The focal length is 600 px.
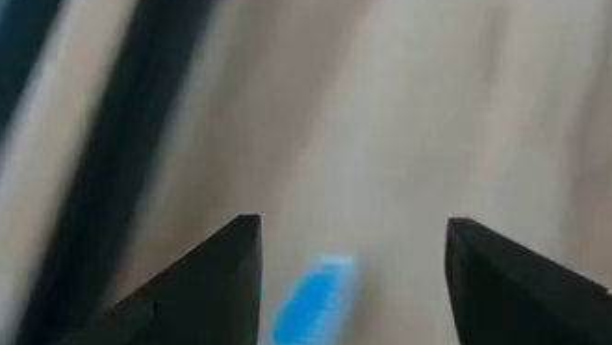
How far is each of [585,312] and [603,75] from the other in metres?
0.16

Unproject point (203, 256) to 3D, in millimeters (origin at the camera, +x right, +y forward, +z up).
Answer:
(-15, 89, -12)

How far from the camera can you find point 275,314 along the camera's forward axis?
18.1cm

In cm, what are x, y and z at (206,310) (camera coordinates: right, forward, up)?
(-1.2, 7.2, -1.6)

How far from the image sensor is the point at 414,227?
0.624ft

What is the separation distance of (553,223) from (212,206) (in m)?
0.11

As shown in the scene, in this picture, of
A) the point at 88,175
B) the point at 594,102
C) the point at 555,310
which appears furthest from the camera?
the point at 594,102

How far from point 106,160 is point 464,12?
12.6 cm

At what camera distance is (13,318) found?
0.16 m

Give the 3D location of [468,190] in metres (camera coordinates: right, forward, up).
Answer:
(0.052, 0.194, -0.005)

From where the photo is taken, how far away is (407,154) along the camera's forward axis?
193 millimetres

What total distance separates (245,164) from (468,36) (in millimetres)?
87

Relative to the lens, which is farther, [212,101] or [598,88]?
[598,88]

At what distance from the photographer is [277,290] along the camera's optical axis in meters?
0.18

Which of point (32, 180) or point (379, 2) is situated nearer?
point (32, 180)

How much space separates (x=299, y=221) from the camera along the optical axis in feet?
0.61

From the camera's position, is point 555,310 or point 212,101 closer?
point 555,310

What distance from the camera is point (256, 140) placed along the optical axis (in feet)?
0.61

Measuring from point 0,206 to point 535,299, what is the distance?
0.14 metres

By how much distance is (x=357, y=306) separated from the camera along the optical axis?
0.605 ft

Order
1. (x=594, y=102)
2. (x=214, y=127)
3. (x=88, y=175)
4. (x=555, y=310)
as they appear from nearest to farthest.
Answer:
(x=555, y=310) < (x=88, y=175) < (x=214, y=127) < (x=594, y=102)

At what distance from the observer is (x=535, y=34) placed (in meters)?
0.20

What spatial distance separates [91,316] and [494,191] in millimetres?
127
